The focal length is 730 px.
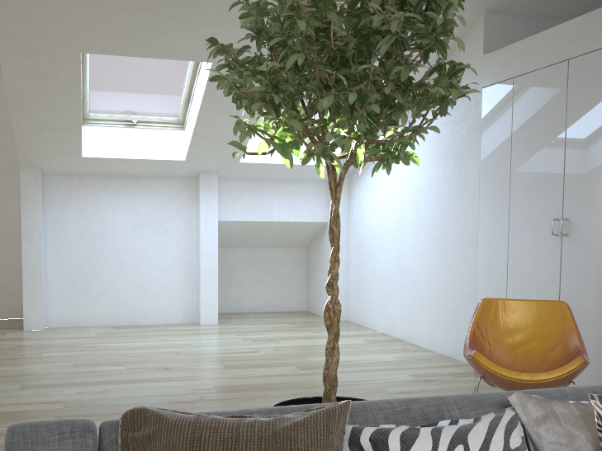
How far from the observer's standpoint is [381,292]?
7.74m

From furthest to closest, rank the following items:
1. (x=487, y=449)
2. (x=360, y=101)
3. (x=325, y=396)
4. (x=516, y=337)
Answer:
(x=516, y=337) → (x=325, y=396) → (x=360, y=101) → (x=487, y=449)

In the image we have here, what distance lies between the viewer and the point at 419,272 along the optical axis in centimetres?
691

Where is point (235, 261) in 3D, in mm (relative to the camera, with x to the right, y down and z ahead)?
(-829, 465, 9319)

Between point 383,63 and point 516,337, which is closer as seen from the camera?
point 383,63

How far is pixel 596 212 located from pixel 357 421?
127 inches

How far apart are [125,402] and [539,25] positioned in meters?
4.36

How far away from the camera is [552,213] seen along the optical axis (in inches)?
197

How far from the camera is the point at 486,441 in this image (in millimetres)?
1752

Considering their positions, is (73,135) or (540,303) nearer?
(540,303)

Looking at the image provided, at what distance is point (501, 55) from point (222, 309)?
4.99 m

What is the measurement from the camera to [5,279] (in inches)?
336

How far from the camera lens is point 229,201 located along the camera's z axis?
27.7 ft

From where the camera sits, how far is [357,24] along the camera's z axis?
7.18ft

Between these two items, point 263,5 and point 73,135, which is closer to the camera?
point 263,5

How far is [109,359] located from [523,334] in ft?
11.3

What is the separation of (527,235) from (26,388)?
3682mm

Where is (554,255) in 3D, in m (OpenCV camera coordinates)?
(1.72, 0.20, 4.95)

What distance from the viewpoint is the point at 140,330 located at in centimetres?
776

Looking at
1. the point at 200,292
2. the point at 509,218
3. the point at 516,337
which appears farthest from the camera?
the point at 200,292

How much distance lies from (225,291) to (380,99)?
7.27 m

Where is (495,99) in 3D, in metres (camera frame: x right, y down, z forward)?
(1.50, -0.97, 5.72)

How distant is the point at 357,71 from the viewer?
2.15 m
